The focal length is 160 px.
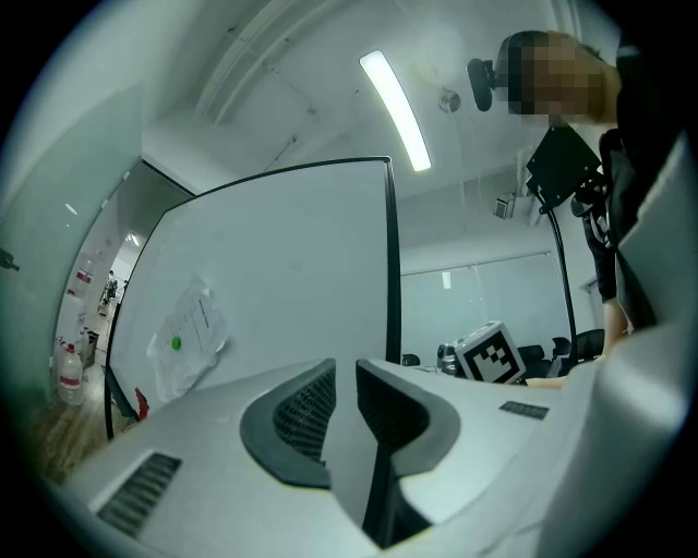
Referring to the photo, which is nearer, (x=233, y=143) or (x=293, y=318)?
(x=293, y=318)

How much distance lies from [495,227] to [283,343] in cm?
298.2

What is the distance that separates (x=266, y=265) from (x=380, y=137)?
240.6cm

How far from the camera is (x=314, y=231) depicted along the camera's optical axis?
33.9 centimetres

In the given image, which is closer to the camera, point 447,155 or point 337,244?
point 337,244

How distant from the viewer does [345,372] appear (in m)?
0.228

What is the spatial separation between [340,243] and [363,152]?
7.947 ft

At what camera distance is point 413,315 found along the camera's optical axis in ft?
7.358

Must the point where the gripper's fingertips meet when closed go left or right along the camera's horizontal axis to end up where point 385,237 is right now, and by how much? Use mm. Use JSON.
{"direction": "right", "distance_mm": 61}

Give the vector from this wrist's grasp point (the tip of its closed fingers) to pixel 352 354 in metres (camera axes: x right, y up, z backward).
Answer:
(-0.002, -0.066, -0.129)

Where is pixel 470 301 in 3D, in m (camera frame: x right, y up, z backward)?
(1.621, -0.320, -1.892)

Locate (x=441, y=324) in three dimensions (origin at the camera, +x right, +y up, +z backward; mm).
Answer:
(1245, -634, -2007)

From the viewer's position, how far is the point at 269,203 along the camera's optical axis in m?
0.401

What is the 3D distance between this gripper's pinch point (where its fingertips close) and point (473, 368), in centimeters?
13.3

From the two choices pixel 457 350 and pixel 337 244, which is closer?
pixel 457 350

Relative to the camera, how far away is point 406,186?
2.497 metres

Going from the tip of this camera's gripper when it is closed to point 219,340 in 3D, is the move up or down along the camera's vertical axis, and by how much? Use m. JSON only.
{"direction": "down", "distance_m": 0.075}

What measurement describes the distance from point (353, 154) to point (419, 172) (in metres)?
1.042

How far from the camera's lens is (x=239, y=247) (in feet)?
1.185

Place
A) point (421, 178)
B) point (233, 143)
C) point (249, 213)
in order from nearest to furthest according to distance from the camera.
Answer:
1. point (249, 213)
2. point (233, 143)
3. point (421, 178)

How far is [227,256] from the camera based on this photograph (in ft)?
1.171

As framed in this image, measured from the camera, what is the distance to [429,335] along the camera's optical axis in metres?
2.042

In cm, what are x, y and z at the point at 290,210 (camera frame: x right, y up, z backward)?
(-14.1, 16.2, -37.4)

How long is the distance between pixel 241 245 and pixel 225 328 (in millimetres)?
201

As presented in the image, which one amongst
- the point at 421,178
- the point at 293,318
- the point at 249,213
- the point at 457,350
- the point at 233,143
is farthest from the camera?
the point at 421,178

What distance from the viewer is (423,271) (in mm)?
2372

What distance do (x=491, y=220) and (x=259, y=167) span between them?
138.61 inches
